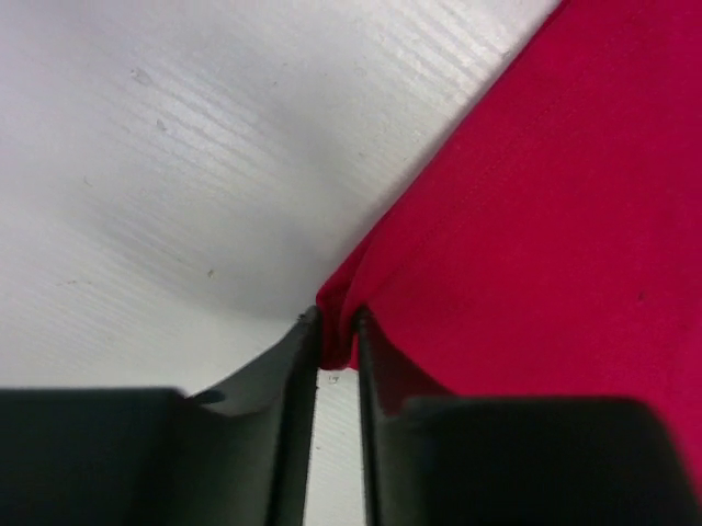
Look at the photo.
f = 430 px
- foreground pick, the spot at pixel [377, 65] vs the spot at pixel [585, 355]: the spot at pixel [377, 65]
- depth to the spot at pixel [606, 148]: 0.125 meters
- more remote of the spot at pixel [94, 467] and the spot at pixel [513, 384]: the spot at pixel [513, 384]
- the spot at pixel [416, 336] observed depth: 0.155 meters
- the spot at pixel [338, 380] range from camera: 0.164 meters
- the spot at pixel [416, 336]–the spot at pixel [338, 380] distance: 0.035 meters
